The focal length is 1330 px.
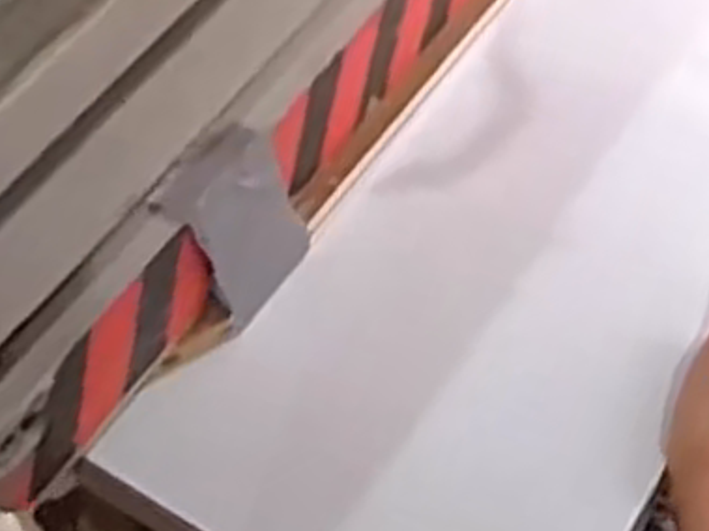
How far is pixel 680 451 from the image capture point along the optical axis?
520mm

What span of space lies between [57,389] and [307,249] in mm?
138

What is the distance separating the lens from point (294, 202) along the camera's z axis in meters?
0.584

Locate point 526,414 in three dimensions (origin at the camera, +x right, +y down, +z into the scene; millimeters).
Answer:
(72, 62, 552)

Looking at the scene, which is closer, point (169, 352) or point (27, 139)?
point (27, 139)

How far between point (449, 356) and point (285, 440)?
79 mm

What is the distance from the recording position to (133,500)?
1.761 feet

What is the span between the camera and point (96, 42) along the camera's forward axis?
1.377 ft

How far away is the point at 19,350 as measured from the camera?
49.3 centimetres

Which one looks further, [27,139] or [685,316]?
[685,316]

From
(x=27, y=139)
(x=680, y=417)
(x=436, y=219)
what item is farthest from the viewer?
(x=436, y=219)

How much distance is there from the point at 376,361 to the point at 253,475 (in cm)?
7.0

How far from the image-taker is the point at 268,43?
507 millimetres

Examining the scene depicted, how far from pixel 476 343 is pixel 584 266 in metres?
0.065

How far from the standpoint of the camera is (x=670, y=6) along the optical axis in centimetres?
66.6

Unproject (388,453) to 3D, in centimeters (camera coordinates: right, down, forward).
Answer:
(1.4, 7.6, 54.3)

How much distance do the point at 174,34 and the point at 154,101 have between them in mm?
24

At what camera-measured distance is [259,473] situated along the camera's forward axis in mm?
542

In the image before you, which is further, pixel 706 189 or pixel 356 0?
pixel 706 189

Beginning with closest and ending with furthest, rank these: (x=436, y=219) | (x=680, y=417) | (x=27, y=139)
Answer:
(x=27, y=139) → (x=680, y=417) → (x=436, y=219)

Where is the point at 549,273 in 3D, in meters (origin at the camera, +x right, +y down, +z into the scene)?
(0.088, 0.004, 0.594)

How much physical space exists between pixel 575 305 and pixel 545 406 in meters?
0.054

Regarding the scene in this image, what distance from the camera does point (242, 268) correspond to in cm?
56.5
